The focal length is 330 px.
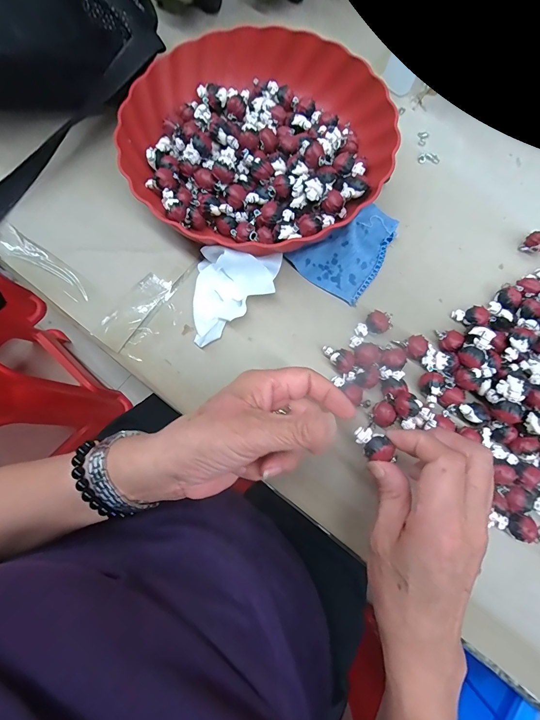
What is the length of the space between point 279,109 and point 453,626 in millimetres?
452

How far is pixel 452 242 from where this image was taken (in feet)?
1.07

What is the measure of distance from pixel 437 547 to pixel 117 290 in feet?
1.03

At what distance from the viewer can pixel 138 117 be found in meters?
0.32

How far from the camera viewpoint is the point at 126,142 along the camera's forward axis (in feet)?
0.99

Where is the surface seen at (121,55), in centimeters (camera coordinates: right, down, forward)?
(-14.4, -29.5, 32.3)

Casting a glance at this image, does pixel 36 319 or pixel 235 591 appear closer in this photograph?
pixel 235 591

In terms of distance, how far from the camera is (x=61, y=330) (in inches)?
40.64

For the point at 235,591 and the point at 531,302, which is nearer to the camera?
the point at 235,591

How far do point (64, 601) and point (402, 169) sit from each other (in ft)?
1.48

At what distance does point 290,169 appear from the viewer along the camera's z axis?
0.994ft

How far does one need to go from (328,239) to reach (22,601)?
1.122 ft

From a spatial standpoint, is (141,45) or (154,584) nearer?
(154,584)

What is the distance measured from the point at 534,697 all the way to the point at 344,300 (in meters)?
0.34

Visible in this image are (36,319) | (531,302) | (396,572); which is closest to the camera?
(396,572)

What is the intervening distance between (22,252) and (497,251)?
1.517ft

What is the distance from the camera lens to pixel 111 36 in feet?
1.05

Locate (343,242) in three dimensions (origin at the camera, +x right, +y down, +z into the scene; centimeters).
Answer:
(7.0, -11.1, 31.3)

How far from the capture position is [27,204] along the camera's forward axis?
1.086ft

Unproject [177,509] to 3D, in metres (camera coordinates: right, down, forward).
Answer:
(-0.082, 0.134, 0.297)

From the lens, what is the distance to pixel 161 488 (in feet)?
0.71

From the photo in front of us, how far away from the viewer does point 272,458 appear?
233 millimetres

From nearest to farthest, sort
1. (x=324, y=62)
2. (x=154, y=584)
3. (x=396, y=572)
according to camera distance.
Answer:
(x=396, y=572), (x=154, y=584), (x=324, y=62)
